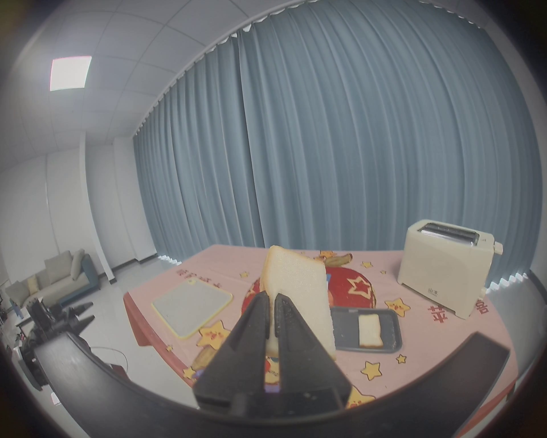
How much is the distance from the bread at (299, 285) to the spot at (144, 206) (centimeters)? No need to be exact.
Approximately 375 cm
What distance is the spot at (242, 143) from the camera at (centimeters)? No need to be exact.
Approximately 115 cm
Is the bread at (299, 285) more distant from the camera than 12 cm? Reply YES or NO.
NO
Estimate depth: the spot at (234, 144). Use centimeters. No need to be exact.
Approximately 120 cm
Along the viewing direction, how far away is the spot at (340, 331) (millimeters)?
Approximately 236 mm
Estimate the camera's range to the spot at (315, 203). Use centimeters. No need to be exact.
Approximately 104 cm
